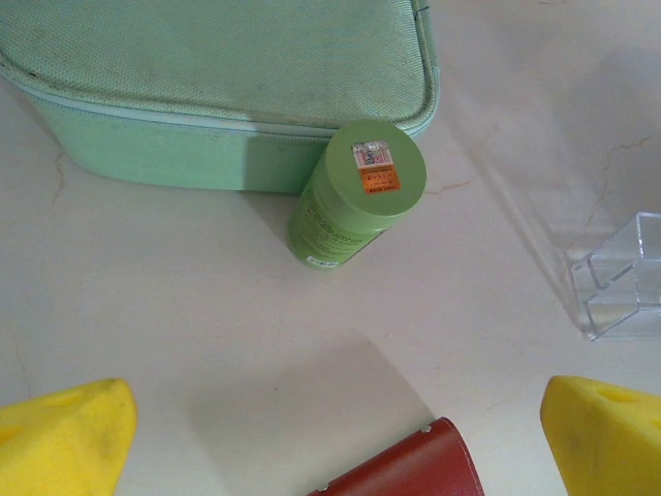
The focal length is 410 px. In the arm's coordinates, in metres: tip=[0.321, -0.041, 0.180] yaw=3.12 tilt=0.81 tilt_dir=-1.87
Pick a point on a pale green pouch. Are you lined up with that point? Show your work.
Pale green pouch: at (217, 83)
Going straight down, the gripper lands at: (262, 390)
Error right in the picture ≈ -0.038 m
Error up in the picture ≈ 0.138 m
Picture right, in the arm's axes = (cos(yaw), sin(yaw)) = (cos(3.12), sin(3.12)) = (-1.000, 0.022)
Picture up, in the arm's axes = (-sin(yaw), cos(yaw)) = (-0.022, -1.000)
Move = error right × picture right + error up × picture up = -0.038 × (-1.000, 0.022) + 0.138 × (-0.022, -1.000) = (0.035, -0.139) m
Goal = tip + move = (0.321, -0.041) + (0.035, -0.139) = (0.356, -0.180) m
Distance to move = √(0.035² + (-0.139)²) = 0.143 m
Lined up (within 0.02 m)? 0.143 ≥ 0.02, so no
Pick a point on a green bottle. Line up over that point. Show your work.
Green bottle: at (356, 191)
Going straight down, the gripper lands at: (262, 390)
Error right in the picture ≈ 0.025 m
Error up in the picture ≈ 0.083 m
Picture right, in the arm's axes = (cos(yaw), sin(yaw)) = (cos(3.12), sin(3.12)) = (-1.000, 0.022)
Picture up, in the arm's axes = (-sin(yaw), cos(yaw)) = (-0.022, -1.000)
Move = error right × picture right + error up × picture up = 0.025 × (-1.000, 0.022) + 0.083 × (-0.022, -1.000) = (-0.027, -0.082) m
Goal = tip + move = (0.321, -0.041) + (-0.027, -0.082) = (0.294, -0.123) m
Distance to move = √((-0.027)² + (-0.082)²) = 0.086 m
Already lined up (within 0.02 m)? 0.086 ≥ 0.02, so no
